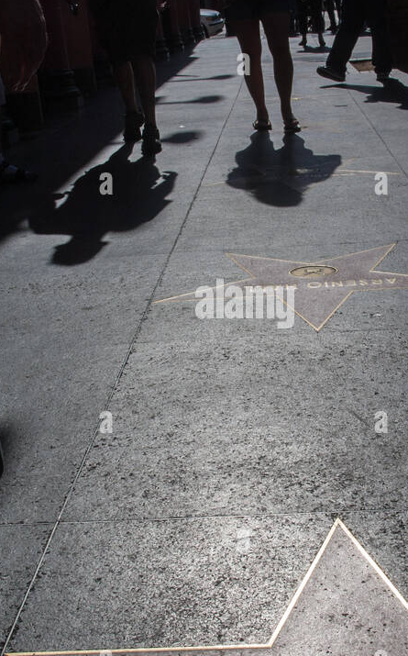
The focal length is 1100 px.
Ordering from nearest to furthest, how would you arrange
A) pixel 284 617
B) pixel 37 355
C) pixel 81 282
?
pixel 284 617, pixel 37 355, pixel 81 282

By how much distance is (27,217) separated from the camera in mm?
6662

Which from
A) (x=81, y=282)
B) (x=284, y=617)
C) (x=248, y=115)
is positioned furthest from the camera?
(x=248, y=115)

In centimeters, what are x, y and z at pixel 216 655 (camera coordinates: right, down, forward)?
(3, 66, 219)

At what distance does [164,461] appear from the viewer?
3.12 metres

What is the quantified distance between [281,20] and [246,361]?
5.36 meters

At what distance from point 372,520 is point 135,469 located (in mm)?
737

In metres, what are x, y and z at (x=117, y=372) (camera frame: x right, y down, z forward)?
(-0.30, 0.16, 3.89)

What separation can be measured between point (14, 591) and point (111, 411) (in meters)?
1.11

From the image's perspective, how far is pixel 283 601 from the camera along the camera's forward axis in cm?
236

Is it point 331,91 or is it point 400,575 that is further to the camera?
point 331,91

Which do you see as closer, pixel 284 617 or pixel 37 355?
pixel 284 617

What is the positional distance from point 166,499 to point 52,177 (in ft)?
18.0

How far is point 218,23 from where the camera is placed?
4140 centimetres

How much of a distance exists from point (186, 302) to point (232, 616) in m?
2.43

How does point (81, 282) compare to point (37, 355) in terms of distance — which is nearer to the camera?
point (37, 355)

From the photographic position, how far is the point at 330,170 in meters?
7.33

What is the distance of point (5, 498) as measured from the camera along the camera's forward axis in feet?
9.72

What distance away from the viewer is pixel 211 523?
2.73 metres

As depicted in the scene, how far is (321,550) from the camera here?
101 inches

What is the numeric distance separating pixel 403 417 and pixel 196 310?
1418mm

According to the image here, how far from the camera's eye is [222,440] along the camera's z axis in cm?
323

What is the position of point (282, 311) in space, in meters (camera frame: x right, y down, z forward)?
(0.32, -0.07, 4.41)
